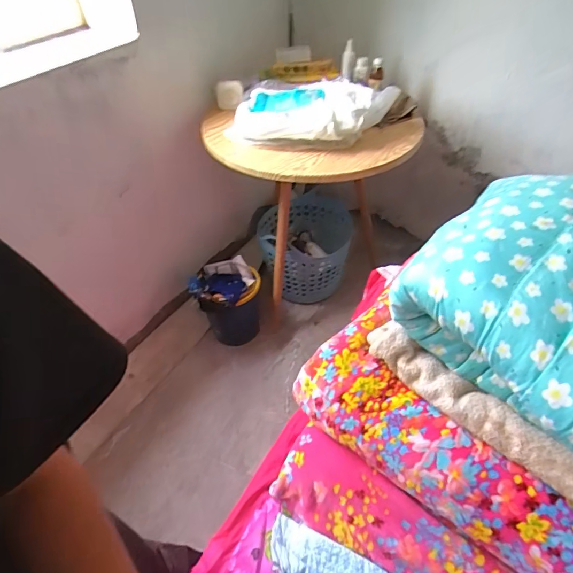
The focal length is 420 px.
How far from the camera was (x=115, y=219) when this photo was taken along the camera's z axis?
50.61 inches

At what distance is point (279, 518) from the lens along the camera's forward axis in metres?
0.76

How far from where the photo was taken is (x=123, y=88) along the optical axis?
1.01 metres

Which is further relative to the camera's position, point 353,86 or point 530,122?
point 530,122

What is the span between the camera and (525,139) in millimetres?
1401

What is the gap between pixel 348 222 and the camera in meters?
1.66

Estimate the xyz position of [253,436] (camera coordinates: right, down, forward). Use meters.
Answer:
(-0.108, 0.495, 1.386)

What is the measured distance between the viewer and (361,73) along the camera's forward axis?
1.39m

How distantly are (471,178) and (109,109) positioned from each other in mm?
1235

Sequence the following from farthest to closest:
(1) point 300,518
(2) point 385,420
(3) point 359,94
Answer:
(3) point 359,94 > (1) point 300,518 > (2) point 385,420

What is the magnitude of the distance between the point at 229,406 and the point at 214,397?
0.208ft

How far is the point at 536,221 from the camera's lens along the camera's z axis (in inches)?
23.47

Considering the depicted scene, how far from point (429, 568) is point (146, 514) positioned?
2.797 feet

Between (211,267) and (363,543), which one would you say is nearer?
(363,543)

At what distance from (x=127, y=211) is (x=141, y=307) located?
40.3 centimetres

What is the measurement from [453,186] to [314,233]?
0.58 m

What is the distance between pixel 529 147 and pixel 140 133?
1243 mm

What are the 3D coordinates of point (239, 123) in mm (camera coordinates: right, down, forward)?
(-129, -444, 1141)

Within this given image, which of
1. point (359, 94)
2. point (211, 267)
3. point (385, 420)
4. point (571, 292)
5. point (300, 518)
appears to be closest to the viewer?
point (571, 292)

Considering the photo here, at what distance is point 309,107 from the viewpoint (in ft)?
3.48

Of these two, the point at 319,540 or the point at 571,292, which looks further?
the point at 319,540

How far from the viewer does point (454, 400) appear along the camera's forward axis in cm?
64.4

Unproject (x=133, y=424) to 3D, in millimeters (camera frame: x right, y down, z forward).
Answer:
(-500, 451, 1375)
